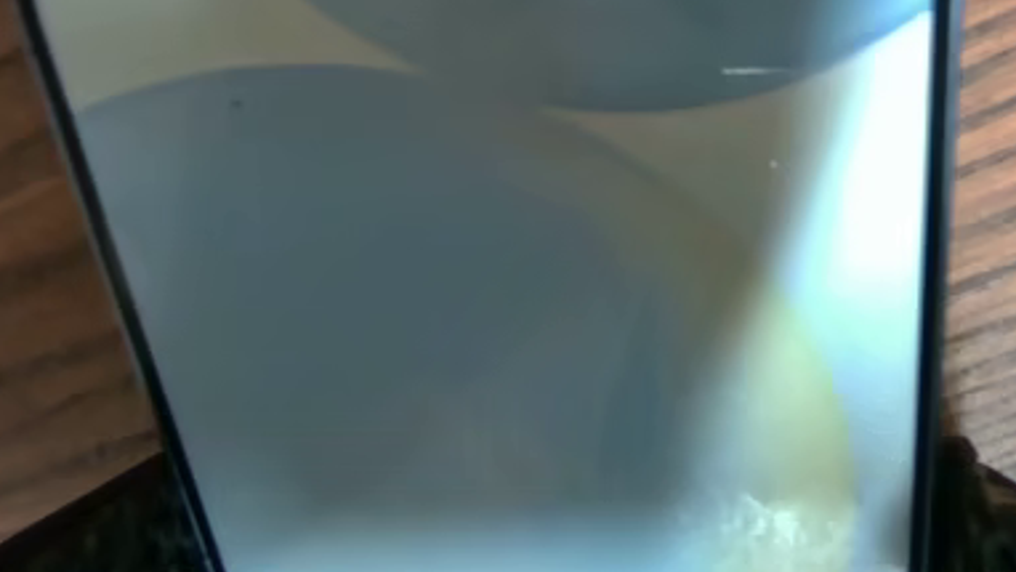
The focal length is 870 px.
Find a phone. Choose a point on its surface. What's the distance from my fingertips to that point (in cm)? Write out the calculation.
Where the fingertips would meet: at (571, 499), depth ≈ 9.5 cm
Phone: at (504, 83), depth ≈ 7.4 cm
Ahead = object depth - fingertip depth = 7.4 - 9.5 = -2.1 cm
Right of the fingertips ≈ -0.6 cm
Down from the fingertips ≈ -4.3 cm
Distance = √(ahead² + right² + down²) = √((-2.1)² + (-0.6)² + (-4.3)²) = 4.8 cm
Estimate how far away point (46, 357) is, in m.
0.090
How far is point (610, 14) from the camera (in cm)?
7.2
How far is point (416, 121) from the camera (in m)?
0.076
